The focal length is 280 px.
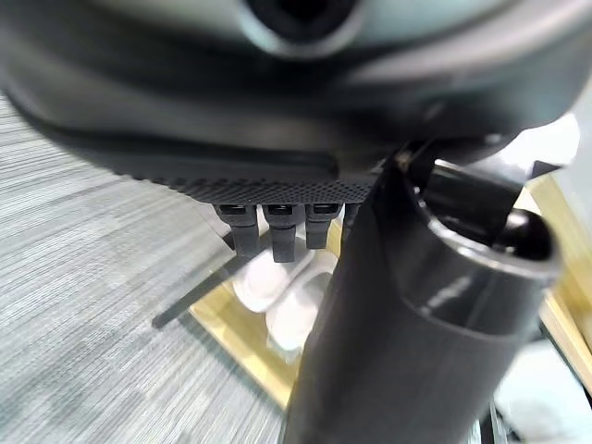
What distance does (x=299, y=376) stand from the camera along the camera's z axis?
0.311ft

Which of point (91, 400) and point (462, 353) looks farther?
point (91, 400)

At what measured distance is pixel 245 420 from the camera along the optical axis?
0.69 m

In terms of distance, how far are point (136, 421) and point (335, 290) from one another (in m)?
0.66

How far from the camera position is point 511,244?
0.06m

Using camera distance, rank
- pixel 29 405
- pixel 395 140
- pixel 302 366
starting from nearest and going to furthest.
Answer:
pixel 395 140 < pixel 302 366 < pixel 29 405

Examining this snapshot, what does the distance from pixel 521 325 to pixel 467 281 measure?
0.057ft

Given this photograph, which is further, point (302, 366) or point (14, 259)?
point (14, 259)

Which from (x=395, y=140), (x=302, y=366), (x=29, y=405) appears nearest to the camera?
(x=395, y=140)

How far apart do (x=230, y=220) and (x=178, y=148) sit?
7.3cm

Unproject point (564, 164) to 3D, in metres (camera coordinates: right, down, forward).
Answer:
(0.058, -0.016, 0.064)

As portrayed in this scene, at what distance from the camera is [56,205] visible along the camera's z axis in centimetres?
56.9

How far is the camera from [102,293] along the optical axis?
57.0 centimetres

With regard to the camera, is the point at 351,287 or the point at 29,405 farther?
the point at 29,405

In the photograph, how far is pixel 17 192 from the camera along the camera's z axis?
0.53 meters

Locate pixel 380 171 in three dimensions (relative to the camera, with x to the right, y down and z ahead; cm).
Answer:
(1.7, -1.5, 6.6)

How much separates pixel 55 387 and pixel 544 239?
67.7 cm

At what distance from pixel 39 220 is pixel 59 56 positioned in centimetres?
68.8

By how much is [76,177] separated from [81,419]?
476mm

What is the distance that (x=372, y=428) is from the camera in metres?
0.07

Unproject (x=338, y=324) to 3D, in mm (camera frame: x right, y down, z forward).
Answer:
(8, 25, 77)

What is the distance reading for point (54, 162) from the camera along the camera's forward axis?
591 millimetres

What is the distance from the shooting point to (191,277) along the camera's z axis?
0.71 metres
